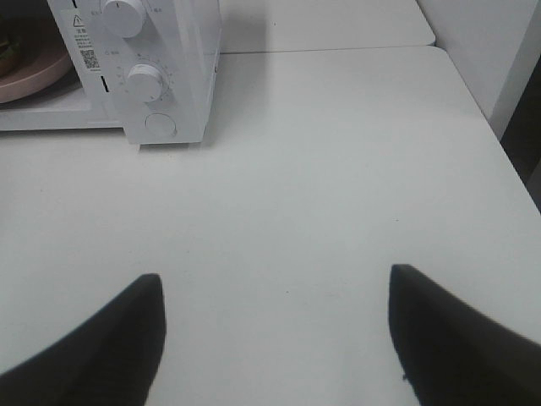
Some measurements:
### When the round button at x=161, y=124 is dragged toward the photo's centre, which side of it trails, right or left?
Left

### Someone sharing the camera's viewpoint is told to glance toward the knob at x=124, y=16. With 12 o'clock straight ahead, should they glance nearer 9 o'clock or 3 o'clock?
9 o'clock

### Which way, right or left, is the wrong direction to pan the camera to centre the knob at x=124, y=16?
Right

